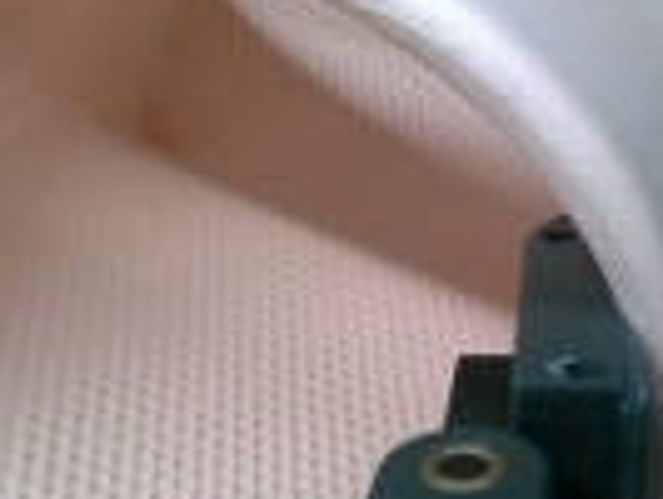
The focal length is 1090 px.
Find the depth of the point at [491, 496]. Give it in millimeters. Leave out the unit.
69

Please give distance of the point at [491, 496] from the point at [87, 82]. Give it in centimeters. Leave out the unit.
13.0

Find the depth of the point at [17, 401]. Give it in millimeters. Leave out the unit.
175

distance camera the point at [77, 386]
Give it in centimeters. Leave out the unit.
17.8

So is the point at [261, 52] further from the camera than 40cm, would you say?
No

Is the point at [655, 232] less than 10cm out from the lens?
Yes

